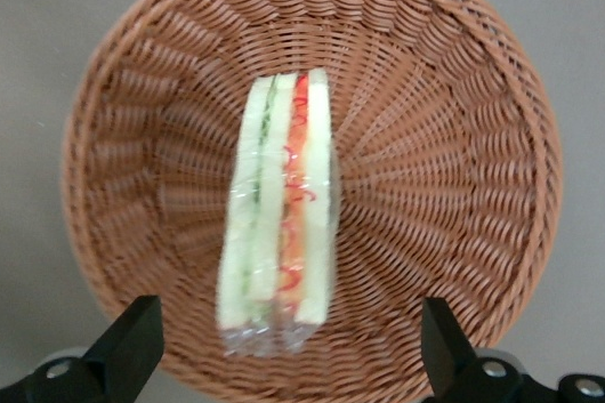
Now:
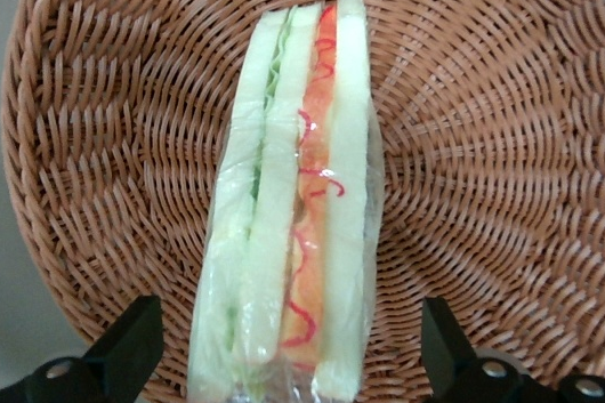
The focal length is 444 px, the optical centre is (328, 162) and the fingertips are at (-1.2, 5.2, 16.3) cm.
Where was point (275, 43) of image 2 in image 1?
[266, 100]
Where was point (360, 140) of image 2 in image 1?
[324, 166]
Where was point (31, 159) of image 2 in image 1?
[84, 180]
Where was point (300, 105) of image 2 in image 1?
[285, 143]
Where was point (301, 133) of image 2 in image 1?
[286, 161]
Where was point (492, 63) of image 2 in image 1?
[414, 114]
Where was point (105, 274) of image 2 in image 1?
[129, 270]
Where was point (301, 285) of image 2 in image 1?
[289, 254]
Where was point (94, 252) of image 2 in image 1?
[122, 253]
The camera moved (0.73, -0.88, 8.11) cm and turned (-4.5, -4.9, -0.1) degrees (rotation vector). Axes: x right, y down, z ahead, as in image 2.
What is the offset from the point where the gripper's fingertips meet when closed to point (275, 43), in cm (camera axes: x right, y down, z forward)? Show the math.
In image 1: (266, 100)
Lens distortion: small
Without the rotation = (266, 100) rotated by (4.5, 4.9, 0.1) degrees = (304, 65)
Parallax in x = 304 - 275 = 29 px
Pixels from centre = 304 - 328 = -24 px
Depth = (focal length * move right - pixels from centre * move ahead) / parallax = (444 * 0.73 - (-24) * 8.11) / 29 = (324.12 - (-194.64)) / 29 = 518.76 / 29 = 17.9 cm
Right of the camera = (x - centre x) * depth / focal length = (275 - 328) * 17.9 / 444 = -2.1 cm
Down from the camera = (y - centre y) * depth / focal length = (43 - 162) * 17.9 / 444 = -4.8 cm
Offset = (right, down, depth) - fingertips = (-2.1, -4.8, 17.9) - (-1.2, 5.2, 16.3) = (-0.9, -10.0, 1.6) cm
Between the fingers? no
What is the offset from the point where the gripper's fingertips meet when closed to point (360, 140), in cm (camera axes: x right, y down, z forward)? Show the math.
In image 1: (324, 166)
Lens distortion: small, but the point shifts too little to triangulate reliably
Depth: about 14.5 cm
Right of the camera = (x - centre x) * depth / focal length = (360 - 328) * 14.5 / 444 = 1.0 cm
Down from the camera = (y - centre y) * depth / focal length = (140 - 162) * 14.5 / 444 = -0.7 cm
Offset = (right, down, depth) - fingertips = (1.0, -0.7, 14.5) - (-1.2, 5.2, 16.3) = (2.2, -5.9, -1.8) cm
Between the fingers? no
